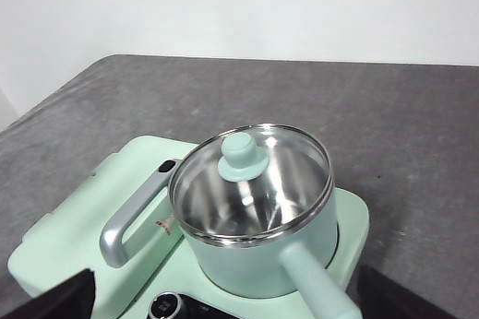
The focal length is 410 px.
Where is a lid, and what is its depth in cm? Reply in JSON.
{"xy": [247, 177], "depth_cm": 36.4}
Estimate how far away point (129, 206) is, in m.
0.430
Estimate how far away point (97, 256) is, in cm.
43.6
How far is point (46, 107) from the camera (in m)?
0.942
